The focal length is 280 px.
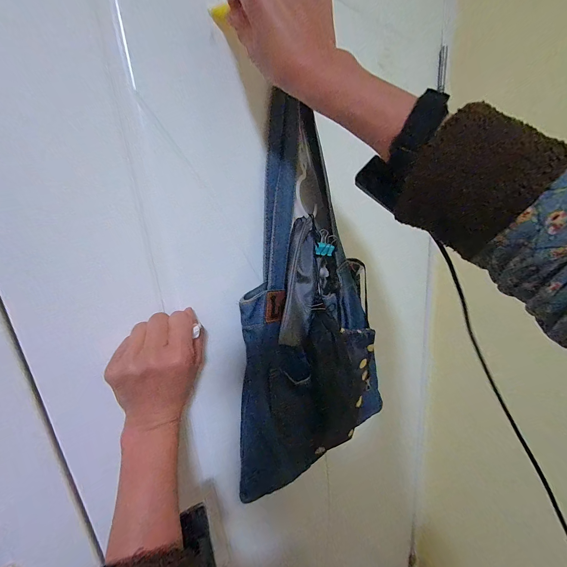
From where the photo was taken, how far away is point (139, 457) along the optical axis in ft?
0.841

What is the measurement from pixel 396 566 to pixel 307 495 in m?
0.418

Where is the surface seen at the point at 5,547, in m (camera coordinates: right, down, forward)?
(-0.256, 0.243, 0.255)

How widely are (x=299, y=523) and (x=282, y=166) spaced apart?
1357mm

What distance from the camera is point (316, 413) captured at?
44.1 cm

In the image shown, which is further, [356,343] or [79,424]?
[356,343]

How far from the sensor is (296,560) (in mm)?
1065

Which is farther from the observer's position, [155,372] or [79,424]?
[79,424]

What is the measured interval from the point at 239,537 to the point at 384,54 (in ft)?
4.758

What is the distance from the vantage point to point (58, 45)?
22.5cm

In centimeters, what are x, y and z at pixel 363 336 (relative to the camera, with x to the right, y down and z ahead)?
(13.1, 8.7, 45.3)

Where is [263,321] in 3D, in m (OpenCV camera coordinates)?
(-0.026, 0.049, 0.350)

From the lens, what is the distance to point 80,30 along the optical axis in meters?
0.230

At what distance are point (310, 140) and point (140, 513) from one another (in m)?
0.458

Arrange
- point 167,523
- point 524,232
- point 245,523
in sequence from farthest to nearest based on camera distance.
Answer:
point 245,523 > point 167,523 > point 524,232

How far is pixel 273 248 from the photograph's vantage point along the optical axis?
14.03 inches

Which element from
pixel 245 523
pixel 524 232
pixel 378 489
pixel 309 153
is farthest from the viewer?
pixel 378 489

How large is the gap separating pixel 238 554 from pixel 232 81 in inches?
53.10

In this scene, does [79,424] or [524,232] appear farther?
[79,424]

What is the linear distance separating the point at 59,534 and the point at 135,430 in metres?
0.164

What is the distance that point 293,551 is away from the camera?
3.509ft

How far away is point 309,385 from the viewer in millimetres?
420

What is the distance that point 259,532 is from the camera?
1053mm
